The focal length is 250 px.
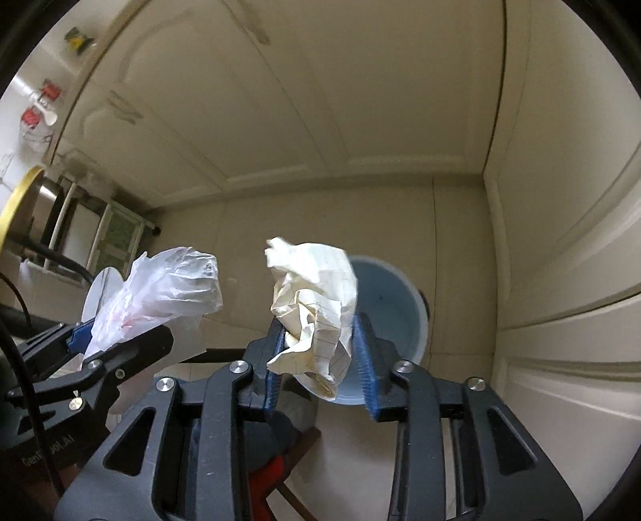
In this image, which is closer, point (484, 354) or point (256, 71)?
point (256, 71)

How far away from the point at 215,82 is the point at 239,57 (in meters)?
0.09

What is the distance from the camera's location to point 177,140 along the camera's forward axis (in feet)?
1.86

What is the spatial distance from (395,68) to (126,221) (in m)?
1.25

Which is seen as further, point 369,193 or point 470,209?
point 369,193

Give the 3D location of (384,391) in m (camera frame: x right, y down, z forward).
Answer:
(0.021, 0.042, 0.067)

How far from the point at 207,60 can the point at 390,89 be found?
0.36m

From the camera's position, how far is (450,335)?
57.2 centimetres

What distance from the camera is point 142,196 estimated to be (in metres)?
0.92

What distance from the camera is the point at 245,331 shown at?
2.566ft

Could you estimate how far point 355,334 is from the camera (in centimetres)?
10.3

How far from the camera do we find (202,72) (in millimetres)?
352

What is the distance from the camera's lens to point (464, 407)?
5.6cm

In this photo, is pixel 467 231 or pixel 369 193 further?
pixel 369 193

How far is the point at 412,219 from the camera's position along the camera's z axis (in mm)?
696

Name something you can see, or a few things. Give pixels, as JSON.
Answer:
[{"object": "round pale-blue bin", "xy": [395, 309]}, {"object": "bag", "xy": [172, 289]}, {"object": "wire rack", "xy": [116, 237]}]

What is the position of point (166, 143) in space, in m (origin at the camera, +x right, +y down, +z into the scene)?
(-0.452, -0.344, 0.579)

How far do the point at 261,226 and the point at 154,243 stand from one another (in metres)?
0.71
